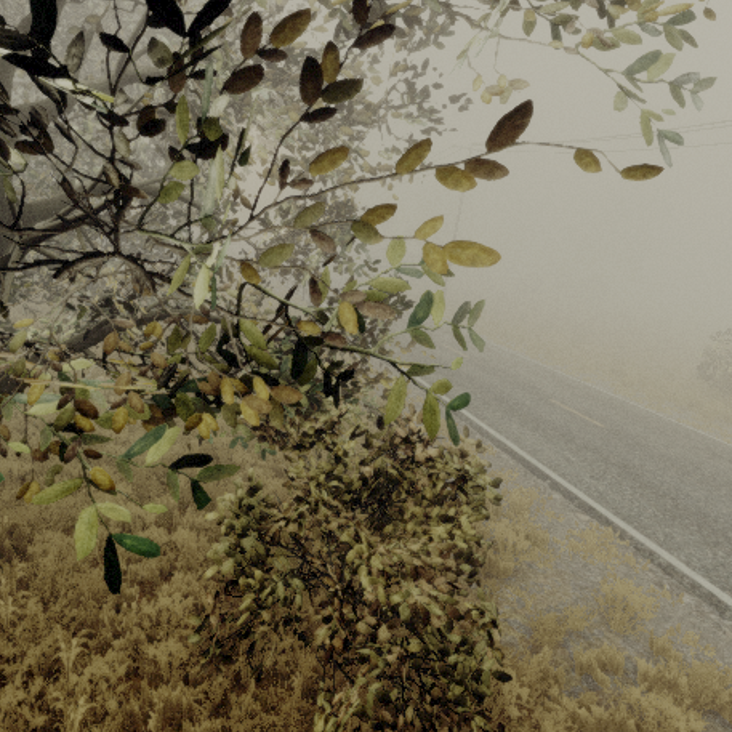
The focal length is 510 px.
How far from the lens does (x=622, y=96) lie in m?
2.80

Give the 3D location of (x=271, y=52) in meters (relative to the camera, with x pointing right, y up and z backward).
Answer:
(-0.33, 1.09, -1.71)

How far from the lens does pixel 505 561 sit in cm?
833

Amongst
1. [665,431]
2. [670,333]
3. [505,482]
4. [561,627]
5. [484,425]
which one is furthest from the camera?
[670,333]

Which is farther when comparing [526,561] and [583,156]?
[526,561]

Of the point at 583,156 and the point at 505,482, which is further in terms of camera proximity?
the point at 505,482

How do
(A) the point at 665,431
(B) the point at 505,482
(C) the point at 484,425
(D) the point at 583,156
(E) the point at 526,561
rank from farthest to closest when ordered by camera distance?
(A) the point at 665,431
(C) the point at 484,425
(B) the point at 505,482
(E) the point at 526,561
(D) the point at 583,156

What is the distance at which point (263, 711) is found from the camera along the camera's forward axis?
5396 millimetres

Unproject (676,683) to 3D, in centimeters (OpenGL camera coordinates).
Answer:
(344, -355, -635)

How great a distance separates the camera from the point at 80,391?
2472 millimetres

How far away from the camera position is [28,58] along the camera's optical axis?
41.8 inches

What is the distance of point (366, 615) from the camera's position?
4641mm

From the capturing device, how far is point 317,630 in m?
4.64

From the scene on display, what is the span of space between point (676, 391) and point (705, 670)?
691 inches

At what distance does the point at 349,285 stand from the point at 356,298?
512 millimetres

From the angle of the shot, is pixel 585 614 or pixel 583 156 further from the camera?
pixel 585 614

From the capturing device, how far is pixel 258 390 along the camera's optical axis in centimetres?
196

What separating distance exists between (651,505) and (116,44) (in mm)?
12039

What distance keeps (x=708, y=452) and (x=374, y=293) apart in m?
15.6

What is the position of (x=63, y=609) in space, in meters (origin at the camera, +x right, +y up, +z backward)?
(-3.39, -2.71, -5.47)

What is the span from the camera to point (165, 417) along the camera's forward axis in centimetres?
300

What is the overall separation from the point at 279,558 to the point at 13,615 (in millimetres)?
2846
